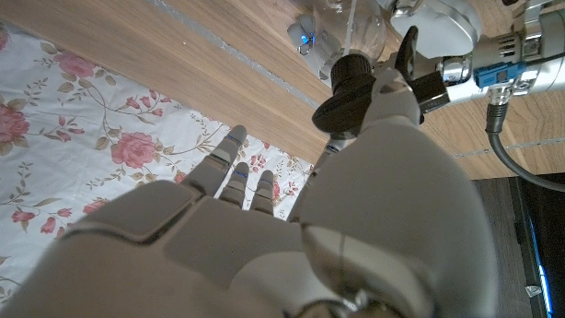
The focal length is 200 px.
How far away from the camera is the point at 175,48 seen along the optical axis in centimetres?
36.8

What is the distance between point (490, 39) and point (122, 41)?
520mm

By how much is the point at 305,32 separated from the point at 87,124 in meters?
0.477

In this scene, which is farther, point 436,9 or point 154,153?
point 154,153

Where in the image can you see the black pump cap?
[349,88]

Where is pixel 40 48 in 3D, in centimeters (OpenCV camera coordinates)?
(-47.8, -20.2, 40.8)

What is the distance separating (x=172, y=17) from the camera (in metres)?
0.314

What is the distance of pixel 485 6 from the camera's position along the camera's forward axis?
236mm

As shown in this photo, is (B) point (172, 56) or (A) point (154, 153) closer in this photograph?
(B) point (172, 56)

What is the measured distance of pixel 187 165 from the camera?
541 millimetres

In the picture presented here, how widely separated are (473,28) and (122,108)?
0.604 meters

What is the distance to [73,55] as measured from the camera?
43.2 cm

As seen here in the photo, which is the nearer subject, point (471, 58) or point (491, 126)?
point (471, 58)

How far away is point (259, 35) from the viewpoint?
1.043 feet

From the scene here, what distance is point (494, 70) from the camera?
18.3cm

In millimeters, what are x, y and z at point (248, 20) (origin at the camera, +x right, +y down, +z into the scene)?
(-48, -183, 298)

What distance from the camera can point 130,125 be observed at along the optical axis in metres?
0.476

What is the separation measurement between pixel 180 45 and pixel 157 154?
258mm
